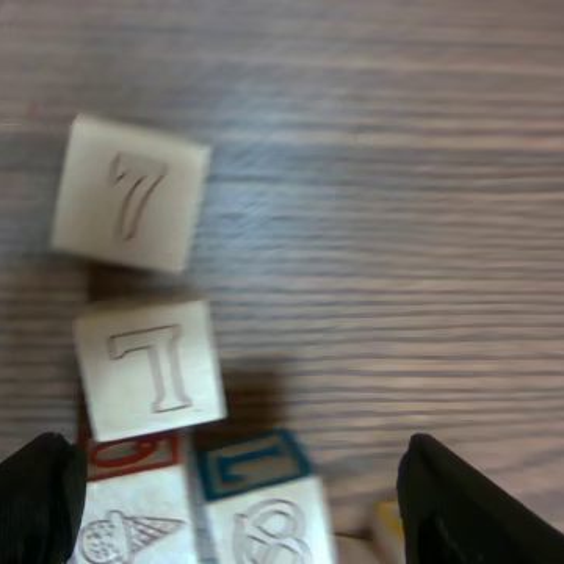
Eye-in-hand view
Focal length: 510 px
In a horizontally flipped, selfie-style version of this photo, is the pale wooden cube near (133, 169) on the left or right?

Right.

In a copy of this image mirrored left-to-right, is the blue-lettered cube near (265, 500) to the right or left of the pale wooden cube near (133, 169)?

Left.

